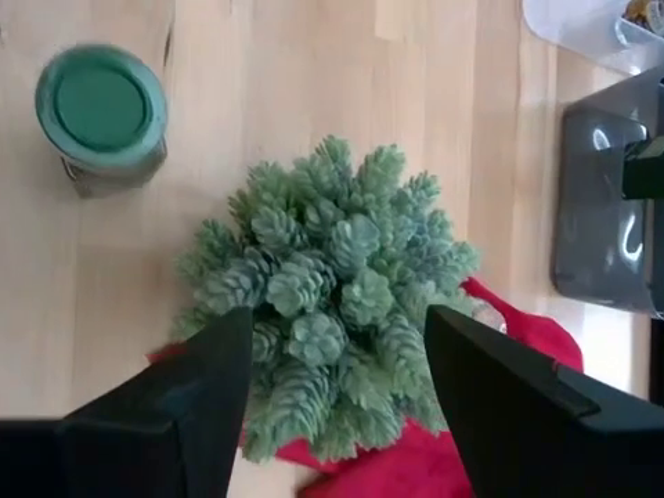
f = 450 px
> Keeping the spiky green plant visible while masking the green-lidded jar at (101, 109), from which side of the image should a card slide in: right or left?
Left
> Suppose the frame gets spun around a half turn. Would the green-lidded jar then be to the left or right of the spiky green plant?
Right
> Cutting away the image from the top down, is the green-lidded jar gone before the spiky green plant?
Yes
